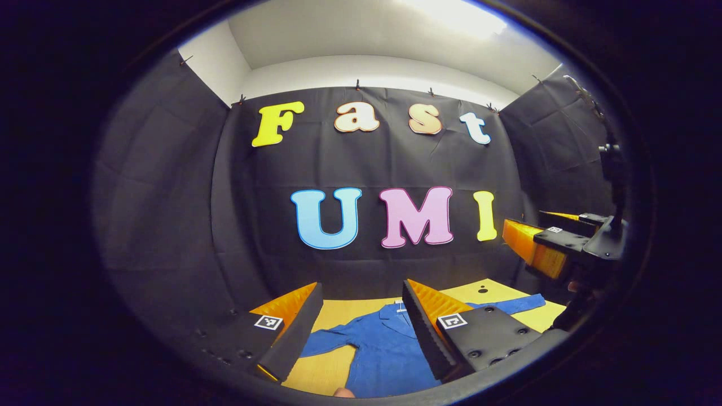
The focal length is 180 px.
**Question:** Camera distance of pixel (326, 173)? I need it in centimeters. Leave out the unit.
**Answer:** 83.7

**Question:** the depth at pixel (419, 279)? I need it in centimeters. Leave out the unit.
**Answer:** 82.7

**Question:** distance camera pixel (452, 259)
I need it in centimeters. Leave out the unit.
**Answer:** 83.3

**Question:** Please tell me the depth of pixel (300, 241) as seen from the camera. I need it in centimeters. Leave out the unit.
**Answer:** 81.2

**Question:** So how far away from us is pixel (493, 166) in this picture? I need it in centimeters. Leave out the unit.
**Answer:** 84.5

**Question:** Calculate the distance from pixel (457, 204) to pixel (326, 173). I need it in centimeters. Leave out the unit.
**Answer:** 68.7

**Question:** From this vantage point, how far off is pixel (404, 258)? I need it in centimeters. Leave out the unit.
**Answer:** 83.1

